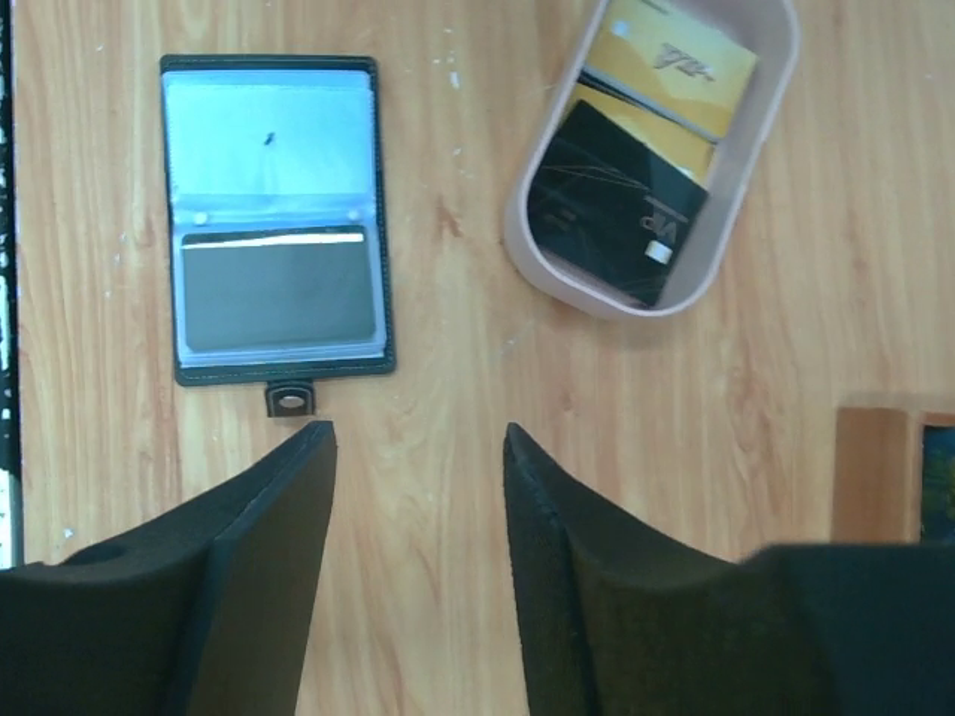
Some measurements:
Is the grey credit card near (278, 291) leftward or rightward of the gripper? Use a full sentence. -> The side of the gripper that the grey credit card near (278, 291) is on is the left.
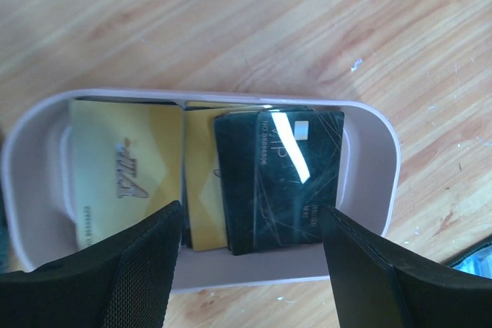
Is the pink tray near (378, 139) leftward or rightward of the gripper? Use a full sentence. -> The side of the gripper that the pink tray near (378, 139) is on is the right.
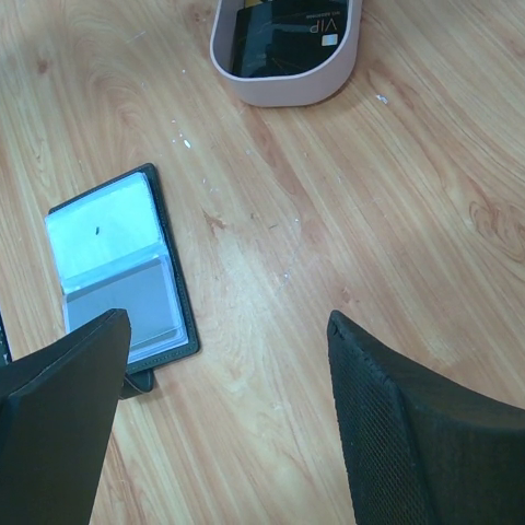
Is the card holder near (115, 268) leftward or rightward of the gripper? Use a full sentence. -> The side of the gripper that the card holder near (115, 268) is on is the left.
